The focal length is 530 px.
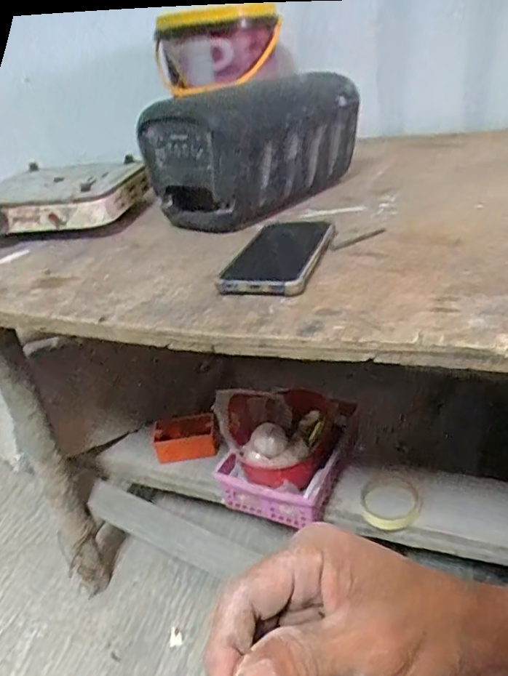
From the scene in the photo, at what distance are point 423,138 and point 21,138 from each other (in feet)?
2.817

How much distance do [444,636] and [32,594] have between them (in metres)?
0.922

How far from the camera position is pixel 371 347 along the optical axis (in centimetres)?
36.8

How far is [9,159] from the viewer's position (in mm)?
1212

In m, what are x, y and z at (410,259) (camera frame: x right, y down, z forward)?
(0.145, -0.073, 0.488)

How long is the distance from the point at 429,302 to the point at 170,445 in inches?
22.98

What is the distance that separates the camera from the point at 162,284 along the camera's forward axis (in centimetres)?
50.2

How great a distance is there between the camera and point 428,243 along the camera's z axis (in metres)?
0.508

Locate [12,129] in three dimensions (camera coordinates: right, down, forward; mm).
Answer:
(-534, -462, 1163)

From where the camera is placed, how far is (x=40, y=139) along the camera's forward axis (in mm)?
1166

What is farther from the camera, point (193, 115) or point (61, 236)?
point (61, 236)

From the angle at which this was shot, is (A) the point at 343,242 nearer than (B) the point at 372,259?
No

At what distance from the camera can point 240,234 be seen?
60.6cm

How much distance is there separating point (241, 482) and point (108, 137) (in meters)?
0.777

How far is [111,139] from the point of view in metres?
1.102

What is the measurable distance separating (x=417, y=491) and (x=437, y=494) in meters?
0.027

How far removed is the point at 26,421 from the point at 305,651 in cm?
64.9

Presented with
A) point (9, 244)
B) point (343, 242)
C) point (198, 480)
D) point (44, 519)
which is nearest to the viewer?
point (343, 242)

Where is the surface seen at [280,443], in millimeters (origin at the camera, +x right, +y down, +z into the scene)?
(37, 149, 742)

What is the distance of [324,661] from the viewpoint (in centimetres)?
19.3

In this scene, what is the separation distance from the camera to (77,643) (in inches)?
33.37

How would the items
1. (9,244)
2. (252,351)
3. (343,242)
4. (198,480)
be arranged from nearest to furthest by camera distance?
1. (252,351)
2. (343,242)
3. (9,244)
4. (198,480)

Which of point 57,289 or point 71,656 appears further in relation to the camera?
point 71,656
